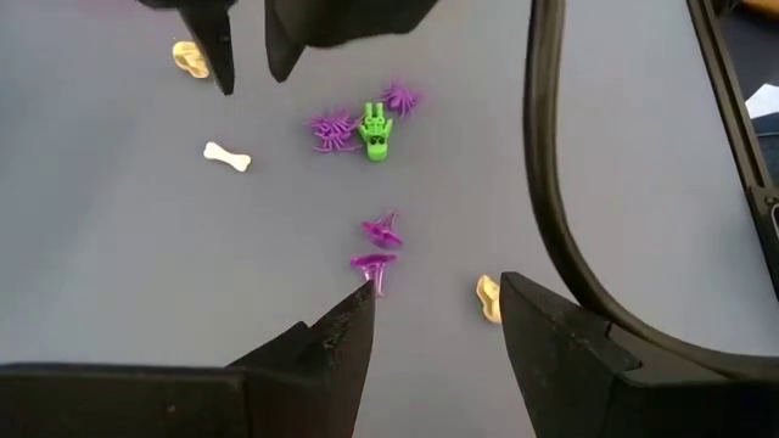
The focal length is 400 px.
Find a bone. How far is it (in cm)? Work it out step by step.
Pixel: (214, 152)
Edges: (204, 148), (248, 165)
Size in the image = sqrt((248 - 204)^2 + (165 - 148)^2) = 47 px
True size ≈ 2.6 cm
Depth = focal length * true size / size in the image = 400 * 2.6 / 47 = 22.1 cm
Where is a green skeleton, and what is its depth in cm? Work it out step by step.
Pixel: (377, 125)
Edges: (359, 128), (389, 134)
Size in the image = sqrt((389 - 359)^2 + (134 - 128)^2) = 31 px
True size ≈ 1.7 cm
Depth = focal length * true size / size in the image = 400 * 1.7 / 31 = 21.9 cm
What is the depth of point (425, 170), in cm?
22.9
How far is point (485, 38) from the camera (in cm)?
27.4
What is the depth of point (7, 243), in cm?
18.8
